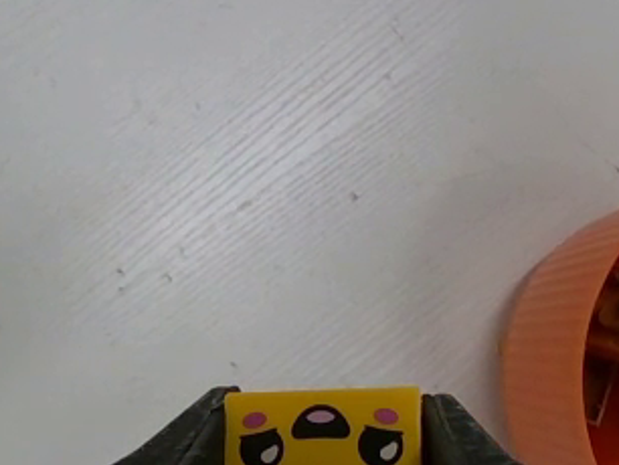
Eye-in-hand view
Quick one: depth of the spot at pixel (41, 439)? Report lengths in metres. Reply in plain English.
From the viewpoint of this photo, the spot at pixel (41, 439) is 0.311 m away.
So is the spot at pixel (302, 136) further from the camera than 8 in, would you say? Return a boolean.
true
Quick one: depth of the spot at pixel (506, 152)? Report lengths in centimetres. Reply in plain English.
In this image, the depth of the spot at pixel (506, 152) is roughly 35.5 cm.
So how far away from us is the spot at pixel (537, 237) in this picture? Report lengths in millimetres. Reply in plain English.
The spot at pixel (537, 237) is at a depth of 351 mm.
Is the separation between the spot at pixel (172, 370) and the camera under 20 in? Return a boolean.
true
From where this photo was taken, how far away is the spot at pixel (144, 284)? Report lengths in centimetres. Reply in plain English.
The spot at pixel (144, 284) appears at a camera distance of 32.6 cm.
